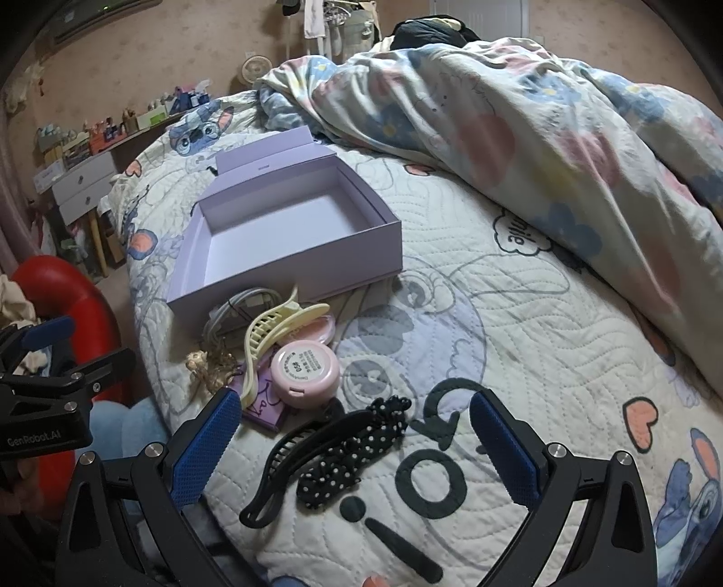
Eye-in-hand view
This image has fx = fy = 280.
Pushing the purple case at (267, 410) to the lilac box at (287, 215) moves it, in depth from the camera, farther
the depth move for the lilac box at (287, 215) to reach the pink round compact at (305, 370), relative to the camera, is closer
Toward the lilac box at (287, 215), the pink round compact must move in the image in this vertical direction: up.
In image terms, the vertical direction the purple case at (267, 410) must move to reach the lilac box at (287, 215) is up.
